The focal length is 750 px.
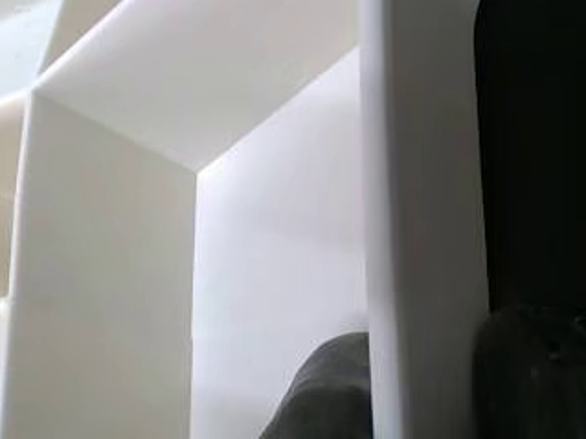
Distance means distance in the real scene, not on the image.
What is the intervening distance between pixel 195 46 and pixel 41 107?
0.03 m

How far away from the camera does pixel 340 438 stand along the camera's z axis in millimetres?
68

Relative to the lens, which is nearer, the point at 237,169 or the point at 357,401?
the point at 357,401

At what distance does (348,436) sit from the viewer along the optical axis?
0.225 feet

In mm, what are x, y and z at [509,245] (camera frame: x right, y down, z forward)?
(31, 4, 105)

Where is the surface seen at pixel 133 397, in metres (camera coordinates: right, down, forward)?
(-0.026, 0.029, 0.122)

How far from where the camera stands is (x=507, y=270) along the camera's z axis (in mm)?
104

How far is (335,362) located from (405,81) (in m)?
0.03

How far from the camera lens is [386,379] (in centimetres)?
6.9

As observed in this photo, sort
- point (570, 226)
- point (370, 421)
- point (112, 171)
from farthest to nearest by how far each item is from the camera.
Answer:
point (112, 171)
point (570, 226)
point (370, 421)

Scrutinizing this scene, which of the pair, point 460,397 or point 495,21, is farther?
point 495,21

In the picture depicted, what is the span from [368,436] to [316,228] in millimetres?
64

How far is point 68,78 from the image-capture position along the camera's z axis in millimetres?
129

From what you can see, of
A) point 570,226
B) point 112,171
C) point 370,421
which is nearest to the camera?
point 370,421

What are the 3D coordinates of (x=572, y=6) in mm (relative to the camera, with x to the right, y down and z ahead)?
(43, -33, 113)

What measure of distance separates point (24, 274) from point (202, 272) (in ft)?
0.11

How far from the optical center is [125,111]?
0.447 feet

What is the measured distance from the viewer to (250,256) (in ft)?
0.45

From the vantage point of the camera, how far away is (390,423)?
0.221 ft

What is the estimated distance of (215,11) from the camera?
124 millimetres

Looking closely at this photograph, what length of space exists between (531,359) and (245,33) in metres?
0.08

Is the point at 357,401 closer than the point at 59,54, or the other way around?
the point at 357,401

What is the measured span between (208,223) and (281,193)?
0.057 ft
